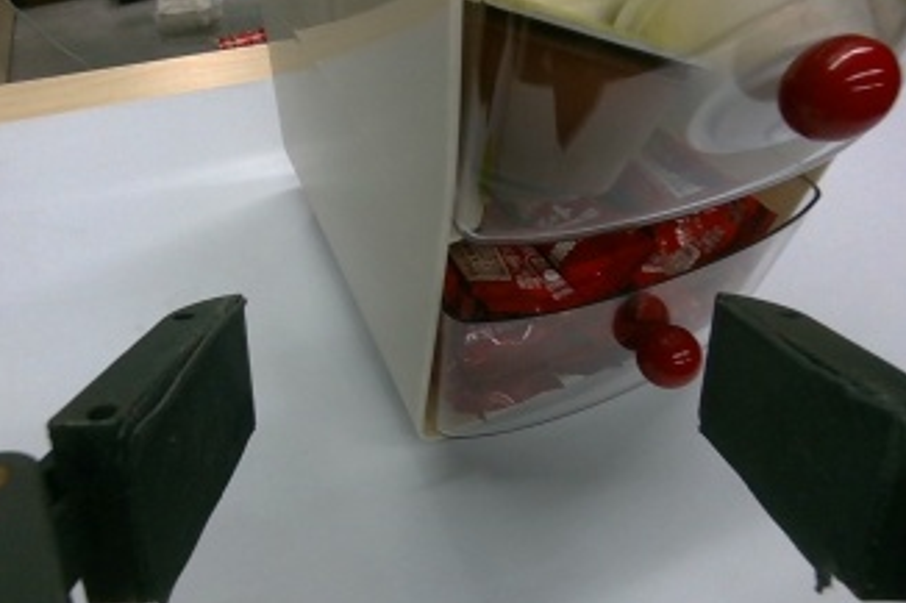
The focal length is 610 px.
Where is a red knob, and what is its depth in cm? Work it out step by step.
Position in the image: (840, 79)
Opposite edges: (817, 43), (862, 132)
Apparent span = sqrt((862 - 817)^2 + (132 - 43)^2) = 100 px
Physical span: about 1.7 cm
Depth = focal length * physical span / apparent span = 610 * 1.7 / 100 = 10.4 cm
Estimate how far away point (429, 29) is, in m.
0.097
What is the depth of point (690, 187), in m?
0.125
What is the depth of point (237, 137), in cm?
31.5
